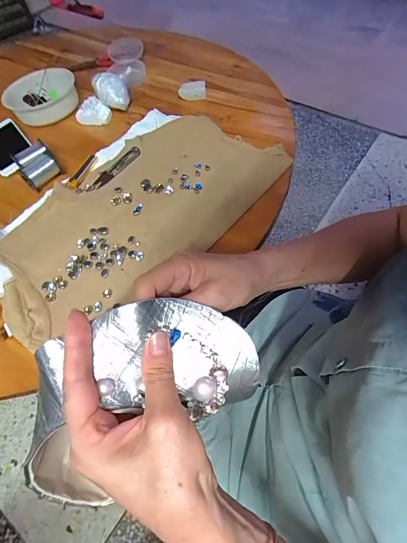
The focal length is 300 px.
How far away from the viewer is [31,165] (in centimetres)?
50.3

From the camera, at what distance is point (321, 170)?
1430 millimetres

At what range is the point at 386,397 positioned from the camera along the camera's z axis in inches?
7.58

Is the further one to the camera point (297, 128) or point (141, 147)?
point (297, 128)

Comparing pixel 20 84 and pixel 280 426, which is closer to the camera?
pixel 280 426

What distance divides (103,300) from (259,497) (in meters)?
0.297

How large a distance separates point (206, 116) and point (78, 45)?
470mm

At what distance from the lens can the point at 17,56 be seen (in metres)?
0.756

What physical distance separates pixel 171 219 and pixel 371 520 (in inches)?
15.46

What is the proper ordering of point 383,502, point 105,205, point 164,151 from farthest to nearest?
point 164,151, point 105,205, point 383,502

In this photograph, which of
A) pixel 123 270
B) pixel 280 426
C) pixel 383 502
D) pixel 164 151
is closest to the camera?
pixel 383 502

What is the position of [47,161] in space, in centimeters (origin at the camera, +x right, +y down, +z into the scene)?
(-25.8, -18.1, 50.0)

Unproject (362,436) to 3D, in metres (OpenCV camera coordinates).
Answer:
(0.098, 0.102, 0.187)

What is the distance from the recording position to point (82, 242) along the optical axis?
17.39 inches

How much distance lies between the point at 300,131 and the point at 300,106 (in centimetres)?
17.0

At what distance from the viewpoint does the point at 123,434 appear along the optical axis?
0.564 ft

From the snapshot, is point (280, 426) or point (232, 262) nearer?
point (232, 262)

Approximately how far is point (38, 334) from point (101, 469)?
25.7 cm

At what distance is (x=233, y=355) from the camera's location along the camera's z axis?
218 millimetres

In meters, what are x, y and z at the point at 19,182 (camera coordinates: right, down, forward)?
(-0.324, -0.157, 0.533)

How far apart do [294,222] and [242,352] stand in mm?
1190

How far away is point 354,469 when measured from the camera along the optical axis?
6.97 inches

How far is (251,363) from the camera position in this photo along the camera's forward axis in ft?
0.716
